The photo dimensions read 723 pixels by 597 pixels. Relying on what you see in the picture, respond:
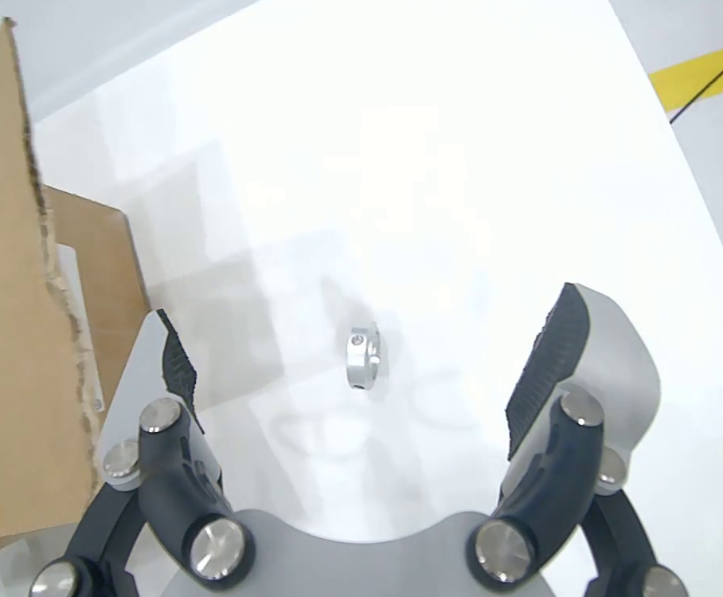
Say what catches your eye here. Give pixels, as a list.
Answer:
- small metal ring [362,357]

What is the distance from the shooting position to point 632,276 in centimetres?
26.2

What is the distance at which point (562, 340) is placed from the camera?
90 millimetres

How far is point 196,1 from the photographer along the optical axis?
99.5 centimetres

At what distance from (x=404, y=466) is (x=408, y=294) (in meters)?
0.129

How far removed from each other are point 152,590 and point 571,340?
0.428 meters

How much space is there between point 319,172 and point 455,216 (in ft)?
0.393

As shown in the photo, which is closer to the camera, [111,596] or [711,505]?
[111,596]

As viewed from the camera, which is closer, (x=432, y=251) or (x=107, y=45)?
(x=432, y=251)

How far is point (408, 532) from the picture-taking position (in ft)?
0.979

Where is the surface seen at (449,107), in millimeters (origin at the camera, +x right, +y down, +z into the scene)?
(71, -153, 294)

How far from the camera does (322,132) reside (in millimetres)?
320

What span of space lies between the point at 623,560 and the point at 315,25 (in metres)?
0.398

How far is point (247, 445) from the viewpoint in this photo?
1.092 feet

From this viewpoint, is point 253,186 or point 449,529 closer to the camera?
point 449,529

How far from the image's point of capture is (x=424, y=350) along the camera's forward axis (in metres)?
0.298

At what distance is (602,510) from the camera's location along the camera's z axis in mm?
80

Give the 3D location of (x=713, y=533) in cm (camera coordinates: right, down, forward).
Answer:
(24.0, 16.2, 24.8)
